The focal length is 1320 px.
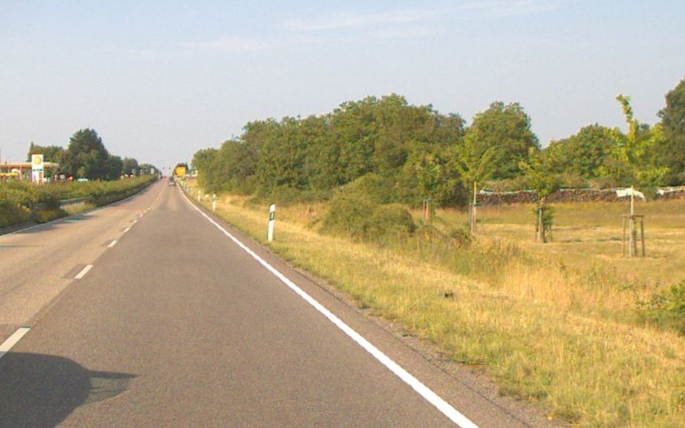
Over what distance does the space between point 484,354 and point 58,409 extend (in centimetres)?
505

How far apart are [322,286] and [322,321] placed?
673cm

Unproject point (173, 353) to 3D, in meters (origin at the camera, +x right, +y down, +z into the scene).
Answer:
(-1.59, 1.25, 12.29)

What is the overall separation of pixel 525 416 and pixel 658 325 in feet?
32.1

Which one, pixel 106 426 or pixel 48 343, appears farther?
pixel 48 343

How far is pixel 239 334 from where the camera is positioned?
46.1 ft

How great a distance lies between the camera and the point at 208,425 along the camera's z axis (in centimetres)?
866

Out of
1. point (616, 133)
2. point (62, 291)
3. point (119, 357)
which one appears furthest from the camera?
point (616, 133)

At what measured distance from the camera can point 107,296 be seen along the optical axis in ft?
61.1

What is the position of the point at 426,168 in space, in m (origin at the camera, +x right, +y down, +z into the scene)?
(4.77, -2.48, 77.13)

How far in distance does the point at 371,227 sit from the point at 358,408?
1545 inches

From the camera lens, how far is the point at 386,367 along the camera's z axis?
461 inches

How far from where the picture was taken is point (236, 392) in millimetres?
10054

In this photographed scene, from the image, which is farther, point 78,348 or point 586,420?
point 78,348

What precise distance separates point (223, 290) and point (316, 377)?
9170mm

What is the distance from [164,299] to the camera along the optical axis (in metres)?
18.2

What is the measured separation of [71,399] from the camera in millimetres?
9557

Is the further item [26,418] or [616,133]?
[616,133]

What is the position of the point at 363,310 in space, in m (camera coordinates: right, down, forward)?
(0.27, 1.24, 17.93)

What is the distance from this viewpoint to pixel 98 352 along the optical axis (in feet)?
40.4

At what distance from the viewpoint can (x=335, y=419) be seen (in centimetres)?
901

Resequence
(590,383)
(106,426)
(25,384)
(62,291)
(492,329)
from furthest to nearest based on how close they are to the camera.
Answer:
(62,291) → (492,329) → (590,383) → (25,384) → (106,426)

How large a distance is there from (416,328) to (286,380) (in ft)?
16.0
